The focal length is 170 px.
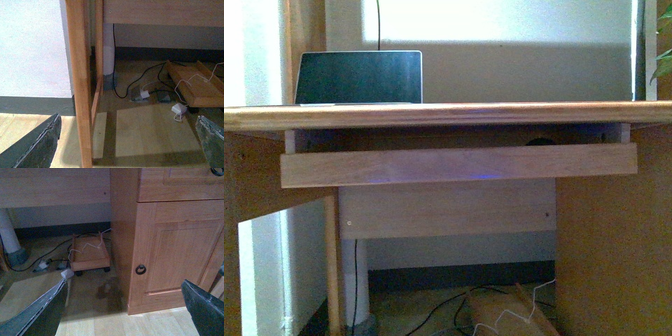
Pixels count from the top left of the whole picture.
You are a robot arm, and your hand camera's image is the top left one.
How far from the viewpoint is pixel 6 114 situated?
861 millimetres

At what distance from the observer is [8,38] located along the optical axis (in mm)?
647

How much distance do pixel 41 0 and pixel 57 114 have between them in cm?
60.1

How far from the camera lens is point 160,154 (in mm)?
669

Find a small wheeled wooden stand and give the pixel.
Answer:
(201, 89)

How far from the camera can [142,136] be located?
0.742 meters

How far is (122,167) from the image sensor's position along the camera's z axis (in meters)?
0.621

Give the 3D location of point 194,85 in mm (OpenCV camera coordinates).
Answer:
(450, 8, 918)

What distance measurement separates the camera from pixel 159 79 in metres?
1.159

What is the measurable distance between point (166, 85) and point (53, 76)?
2.296ft

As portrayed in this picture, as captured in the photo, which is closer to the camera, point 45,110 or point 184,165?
point 184,165

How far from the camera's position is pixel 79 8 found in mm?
323

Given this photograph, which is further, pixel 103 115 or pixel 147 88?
pixel 147 88

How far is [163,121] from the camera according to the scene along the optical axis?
0.827 m

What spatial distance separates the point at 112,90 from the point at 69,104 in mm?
310

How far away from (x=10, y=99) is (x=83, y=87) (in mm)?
562

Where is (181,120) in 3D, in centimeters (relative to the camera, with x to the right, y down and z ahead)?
(34.4, 17.8, 83.6)
